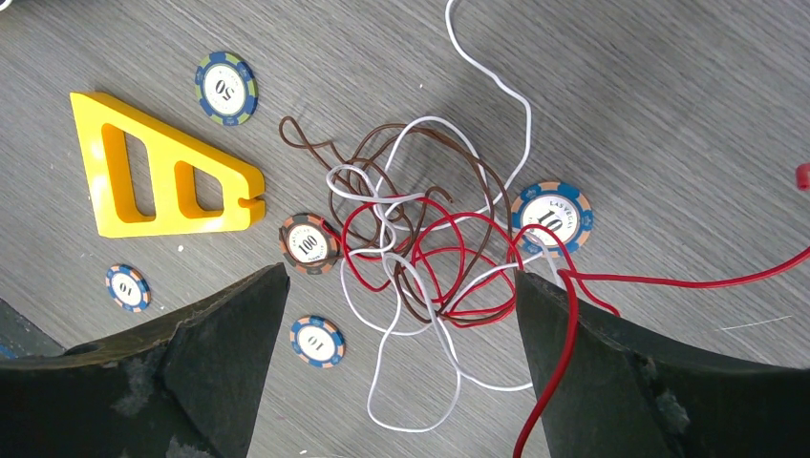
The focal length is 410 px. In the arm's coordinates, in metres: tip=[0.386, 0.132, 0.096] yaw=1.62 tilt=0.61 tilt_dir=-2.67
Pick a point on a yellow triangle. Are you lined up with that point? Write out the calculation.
Yellow triangle: pixel (108, 118)
Where the gripper would land if lowered vertically: (440, 218)
Error right in the image ~ -0.203 m
Error up in the image ~ 0.047 m
Image right, in the arm's axes = (cos(yaw), sin(yaw)) = (cos(1.62), sin(1.62)) = (-0.049, 0.999)
Image up, in the arm's axes = (-sin(yaw), cos(yaw)) = (-0.999, -0.049)
Move = error right * image right + error up * image up = -0.203 * (-0.049, 0.999) + 0.047 * (-0.999, -0.049) = (-0.037, -0.205) m
Goal = tip + move = (0.386, 0.132) + (-0.037, -0.205) = (0.349, -0.073) m
Distance to move = sqrt((-0.037)**2 + (-0.205)**2) = 0.208 m
Lined up (within 0.02 m)? 0.208 >= 0.02, so no
